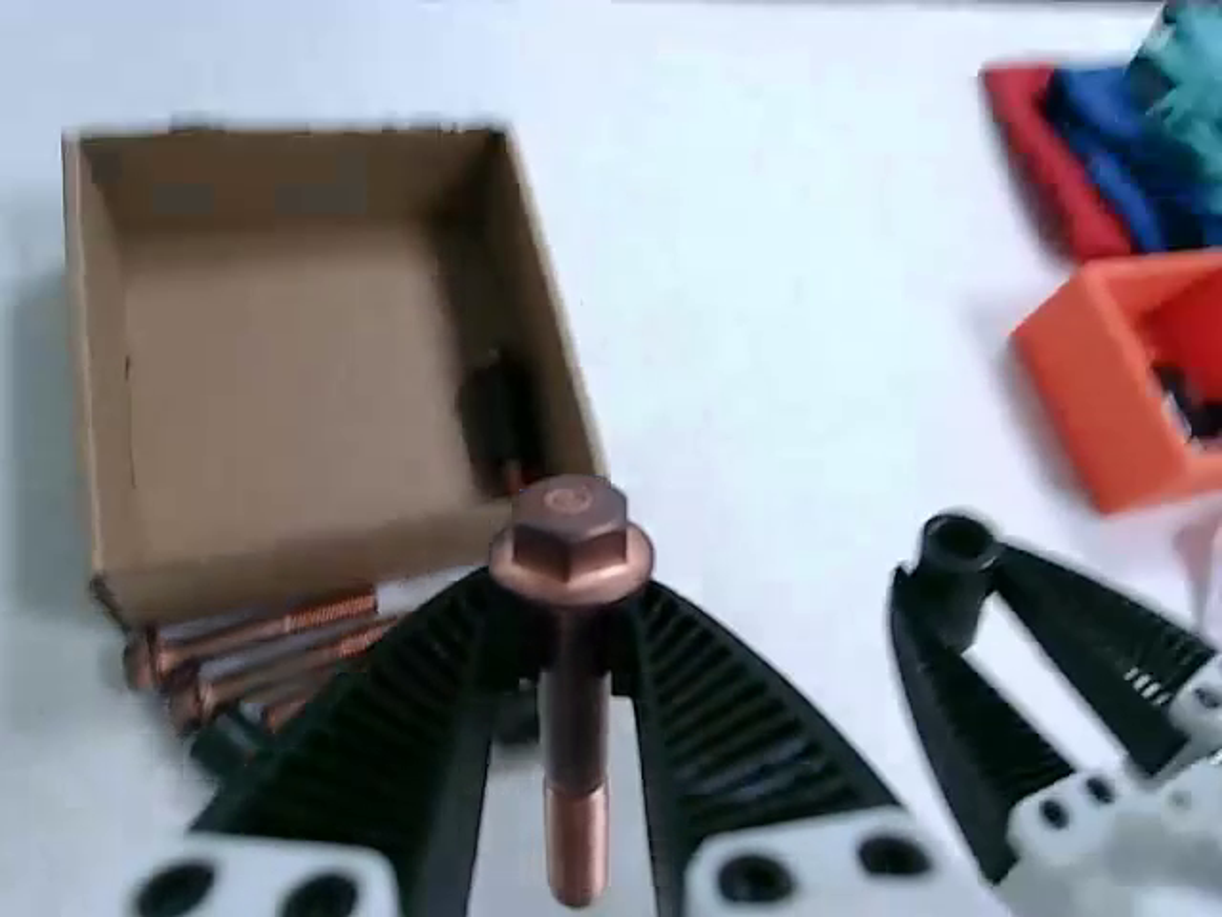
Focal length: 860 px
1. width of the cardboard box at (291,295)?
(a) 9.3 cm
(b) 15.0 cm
b
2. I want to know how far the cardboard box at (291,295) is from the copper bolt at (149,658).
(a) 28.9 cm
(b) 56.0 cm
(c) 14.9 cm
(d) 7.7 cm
c
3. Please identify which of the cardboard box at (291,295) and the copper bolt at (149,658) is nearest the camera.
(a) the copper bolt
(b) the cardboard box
a
